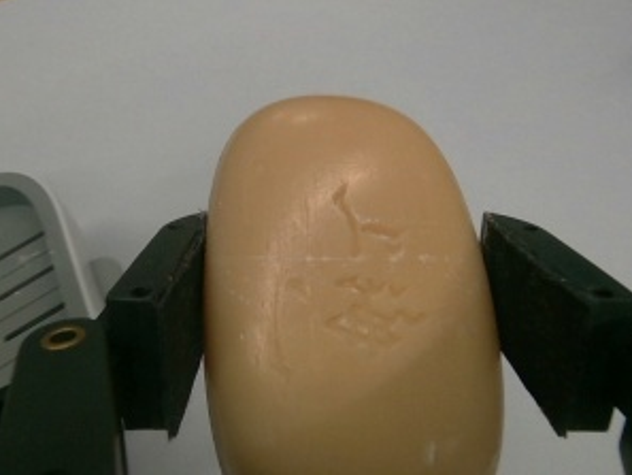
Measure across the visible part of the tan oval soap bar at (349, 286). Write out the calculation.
Real size ≈ 5.3 cm
Opposite edges: (207, 286), (486, 286)
Apparent size = 486 - 207 = 279 px
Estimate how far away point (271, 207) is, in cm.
8.8
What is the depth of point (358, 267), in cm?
8.3
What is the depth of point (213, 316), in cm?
8.4
